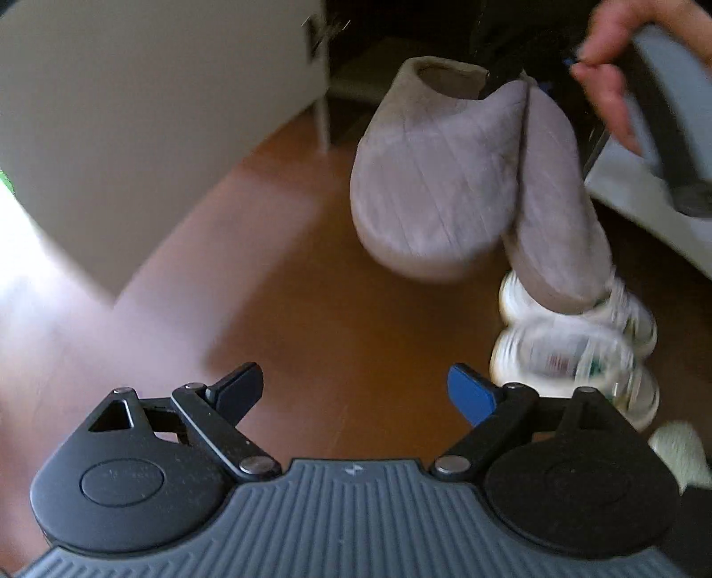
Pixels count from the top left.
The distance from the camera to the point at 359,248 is 48.1 cm.
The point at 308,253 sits 47.7 cm from the camera.
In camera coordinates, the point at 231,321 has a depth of 42.2 cm.
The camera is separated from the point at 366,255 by 47.4 cm.
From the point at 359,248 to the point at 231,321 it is 20.8 cm.
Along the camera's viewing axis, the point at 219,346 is 40.5 cm out.
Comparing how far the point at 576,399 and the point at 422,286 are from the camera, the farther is the point at 422,286.
